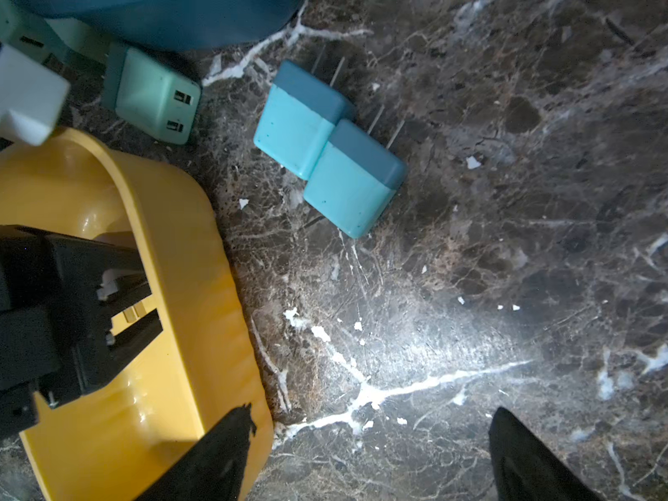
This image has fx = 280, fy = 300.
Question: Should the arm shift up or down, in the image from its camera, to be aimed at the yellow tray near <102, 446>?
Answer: Down

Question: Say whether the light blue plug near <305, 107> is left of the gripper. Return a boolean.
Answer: True

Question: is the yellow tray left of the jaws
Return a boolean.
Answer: True

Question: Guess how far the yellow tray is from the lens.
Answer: 22.0 cm

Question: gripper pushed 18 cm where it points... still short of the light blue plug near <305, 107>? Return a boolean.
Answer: False

